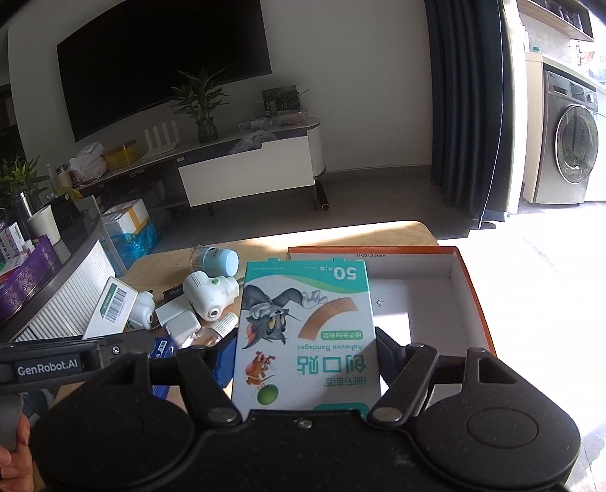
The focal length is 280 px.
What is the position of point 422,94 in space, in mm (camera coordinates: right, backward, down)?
(642, -1231, -930)

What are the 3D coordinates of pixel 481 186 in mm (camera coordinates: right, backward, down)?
(768, -1020, -344)

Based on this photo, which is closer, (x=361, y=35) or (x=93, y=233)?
(x=93, y=233)

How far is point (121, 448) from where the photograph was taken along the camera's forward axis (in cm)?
3.8

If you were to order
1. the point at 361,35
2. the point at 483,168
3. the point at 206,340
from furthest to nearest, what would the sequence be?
the point at 361,35, the point at 483,168, the point at 206,340

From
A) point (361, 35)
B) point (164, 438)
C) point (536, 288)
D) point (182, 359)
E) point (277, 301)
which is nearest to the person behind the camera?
point (164, 438)

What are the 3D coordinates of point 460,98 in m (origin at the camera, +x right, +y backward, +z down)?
(0.681, -0.933, -0.726)

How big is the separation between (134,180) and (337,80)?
1175 millimetres

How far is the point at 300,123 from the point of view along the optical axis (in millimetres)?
1166

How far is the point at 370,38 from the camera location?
107.0 centimetres

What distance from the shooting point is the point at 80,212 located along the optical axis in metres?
0.68

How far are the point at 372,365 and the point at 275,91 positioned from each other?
146.7 cm

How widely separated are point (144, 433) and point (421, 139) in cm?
170.9

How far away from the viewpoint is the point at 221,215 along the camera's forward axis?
1.48 metres

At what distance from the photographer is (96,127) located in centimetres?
123.1

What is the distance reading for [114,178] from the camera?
118.8cm

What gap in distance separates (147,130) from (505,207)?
1894 millimetres

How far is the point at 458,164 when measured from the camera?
1.12 metres

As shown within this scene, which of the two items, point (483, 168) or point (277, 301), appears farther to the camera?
point (483, 168)

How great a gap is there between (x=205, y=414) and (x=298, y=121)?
1306 mm

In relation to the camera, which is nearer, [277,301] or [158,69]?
[277,301]

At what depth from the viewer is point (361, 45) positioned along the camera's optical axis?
109.9cm

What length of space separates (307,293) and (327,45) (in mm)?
1506
